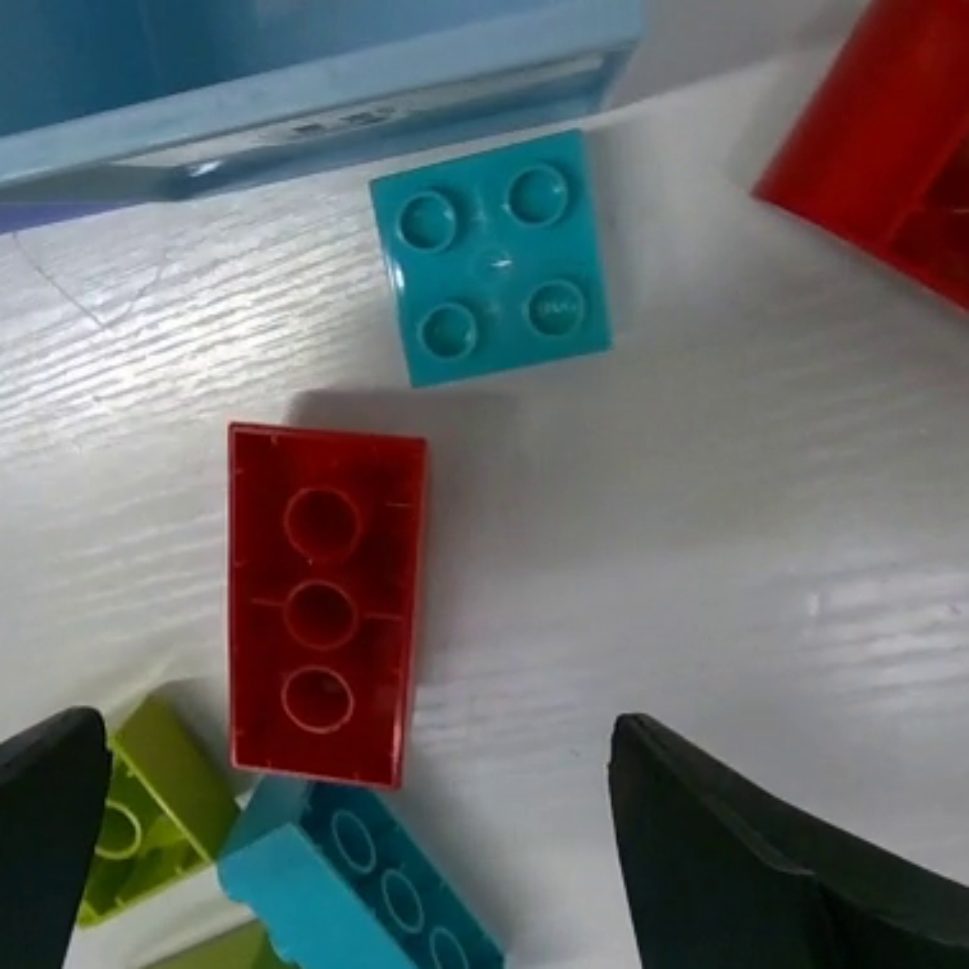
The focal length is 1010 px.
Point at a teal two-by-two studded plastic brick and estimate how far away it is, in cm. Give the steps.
Location: (492, 256)
Edges: (475, 156), (518, 366)
Size in pixels = sqrt((518 - 475)**2 + (366 - 156)**2) = 214 px
Actual size ~ 3.0 cm
Depth = focal length * actual size / size in pixels = 1010 * 3.0 / 214 = 14.2 cm
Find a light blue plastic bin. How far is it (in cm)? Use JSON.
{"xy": [49, 100], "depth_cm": 12.8}
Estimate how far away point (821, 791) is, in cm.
19.0
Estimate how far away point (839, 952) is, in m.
0.072
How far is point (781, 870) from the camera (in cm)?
8.6
